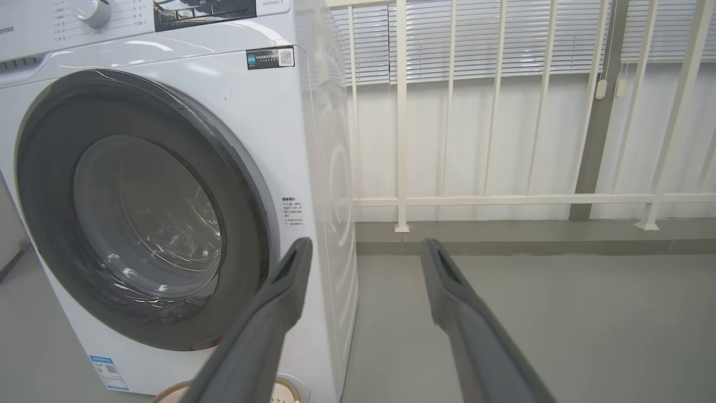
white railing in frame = yes
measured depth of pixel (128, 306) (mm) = 533
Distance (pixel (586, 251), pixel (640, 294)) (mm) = 322
